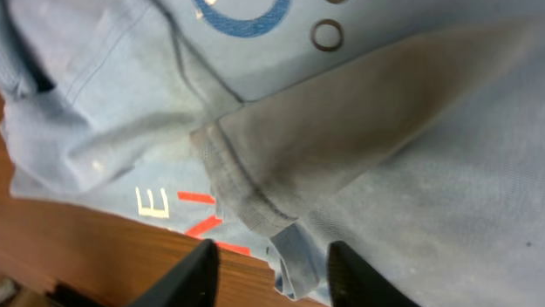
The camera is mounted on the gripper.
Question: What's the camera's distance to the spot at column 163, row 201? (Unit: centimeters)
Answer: approx. 22.0 cm

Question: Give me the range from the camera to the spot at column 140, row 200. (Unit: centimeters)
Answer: approx. 23.1 cm

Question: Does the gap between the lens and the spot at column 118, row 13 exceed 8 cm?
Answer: yes

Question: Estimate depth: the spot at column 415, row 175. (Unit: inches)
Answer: approx. 5.0 in

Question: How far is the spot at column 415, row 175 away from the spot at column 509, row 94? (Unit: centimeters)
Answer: approx. 4.6 cm

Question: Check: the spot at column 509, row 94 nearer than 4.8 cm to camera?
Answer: no

